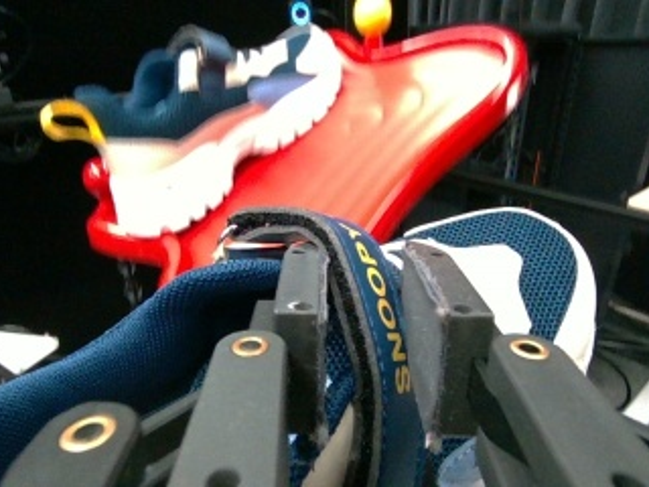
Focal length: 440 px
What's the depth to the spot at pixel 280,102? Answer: The spot at pixel 280,102 sits about 33.9 cm away.
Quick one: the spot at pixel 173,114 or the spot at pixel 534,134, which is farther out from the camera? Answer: I'd go with the spot at pixel 534,134.
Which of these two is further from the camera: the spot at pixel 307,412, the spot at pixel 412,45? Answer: The spot at pixel 412,45, by depth.
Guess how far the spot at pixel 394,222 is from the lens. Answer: 26.0 cm, roughly.
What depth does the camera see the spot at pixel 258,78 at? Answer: I'd estimate 34.2 cm.
